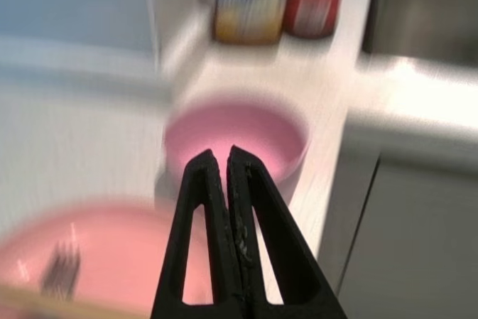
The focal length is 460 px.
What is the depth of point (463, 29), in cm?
79.8
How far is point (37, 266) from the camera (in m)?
0.366
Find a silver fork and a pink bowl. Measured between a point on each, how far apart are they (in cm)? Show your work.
Silver fork: at (60, 275), depth ≈ 36.0 cm
Pink bowl: at (249, 122), depth ≈ 45.5 cm
Difference in the image plane ≈ 21.4 cm
Depth difference = 45.5 - 36.0 = 9.5 cm
Distance = sqrt(difference in the image plane^2 + depth difference^2) = sqrt(21.4^2 + 9.5^2) = 23.4 cm
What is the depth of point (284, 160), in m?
0.439
